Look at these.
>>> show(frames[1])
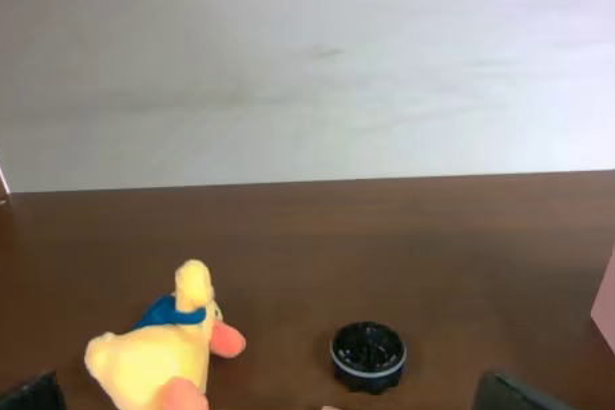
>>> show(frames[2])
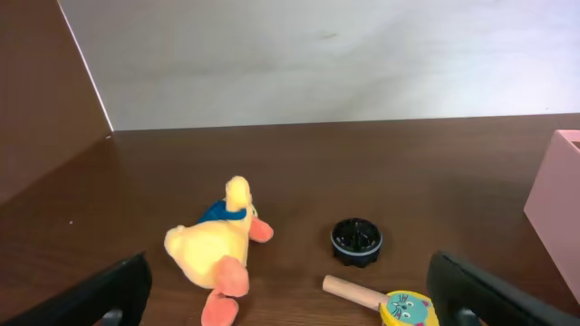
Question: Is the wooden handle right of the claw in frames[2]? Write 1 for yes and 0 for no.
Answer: 1

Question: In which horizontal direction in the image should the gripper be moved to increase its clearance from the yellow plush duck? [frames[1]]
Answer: right

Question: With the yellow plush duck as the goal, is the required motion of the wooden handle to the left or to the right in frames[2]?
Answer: left

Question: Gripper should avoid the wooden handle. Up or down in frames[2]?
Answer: up

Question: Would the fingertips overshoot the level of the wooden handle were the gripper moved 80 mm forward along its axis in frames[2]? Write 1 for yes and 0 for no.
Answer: 0

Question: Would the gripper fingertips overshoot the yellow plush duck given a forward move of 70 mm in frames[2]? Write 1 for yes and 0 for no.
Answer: 0

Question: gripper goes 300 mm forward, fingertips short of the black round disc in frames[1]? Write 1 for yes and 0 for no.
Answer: 0

